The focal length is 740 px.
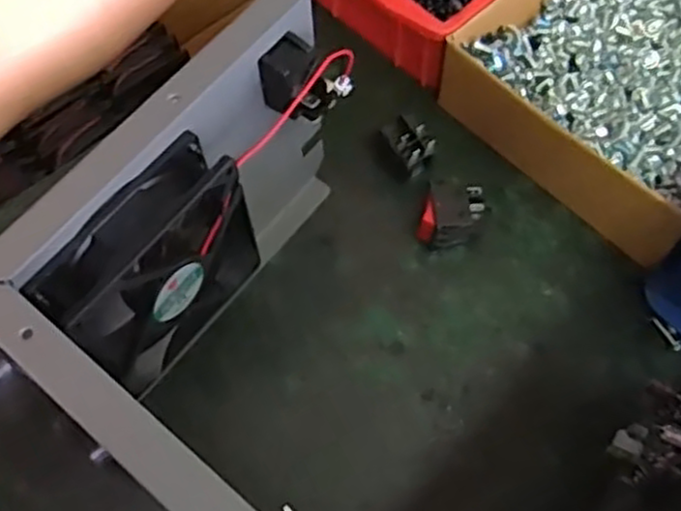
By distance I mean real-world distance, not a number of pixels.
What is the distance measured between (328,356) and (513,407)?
9.6cm

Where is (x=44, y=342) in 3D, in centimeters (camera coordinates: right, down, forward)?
(-9.0, 2.6, 22.7)

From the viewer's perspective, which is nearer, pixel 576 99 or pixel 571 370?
pixel 571 370

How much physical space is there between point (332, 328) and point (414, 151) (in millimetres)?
109

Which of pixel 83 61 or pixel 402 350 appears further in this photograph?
pixel 402 350

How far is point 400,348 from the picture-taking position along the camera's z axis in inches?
15.11

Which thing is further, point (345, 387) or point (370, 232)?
point (370, 232)

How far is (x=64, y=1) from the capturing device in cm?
29.2

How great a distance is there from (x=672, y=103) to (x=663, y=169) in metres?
0.05

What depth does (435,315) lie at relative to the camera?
39.1 centimetres

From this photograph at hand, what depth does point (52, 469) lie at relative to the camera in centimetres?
35.5

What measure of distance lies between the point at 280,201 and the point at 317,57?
11.4 centimetres

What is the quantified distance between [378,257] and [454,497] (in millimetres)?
131

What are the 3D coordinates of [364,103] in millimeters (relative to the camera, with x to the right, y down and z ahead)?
(15, -95, 465)

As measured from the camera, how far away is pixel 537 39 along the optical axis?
0.43m

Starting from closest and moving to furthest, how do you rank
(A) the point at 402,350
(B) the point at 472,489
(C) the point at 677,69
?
(B) the point at 472,489, (A) the point at 402,350, (C) the point at 677,69

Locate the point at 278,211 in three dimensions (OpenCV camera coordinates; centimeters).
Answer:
(-3.5, -2.5, 41.6)

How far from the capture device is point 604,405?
1.181ft

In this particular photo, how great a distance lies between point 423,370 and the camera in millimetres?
379

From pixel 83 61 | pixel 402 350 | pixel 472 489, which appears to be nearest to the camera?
pixel 83 61

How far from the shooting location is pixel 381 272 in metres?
0.40

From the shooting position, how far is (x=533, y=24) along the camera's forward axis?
43.2 centimetres

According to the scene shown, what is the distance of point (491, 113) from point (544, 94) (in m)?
0.03
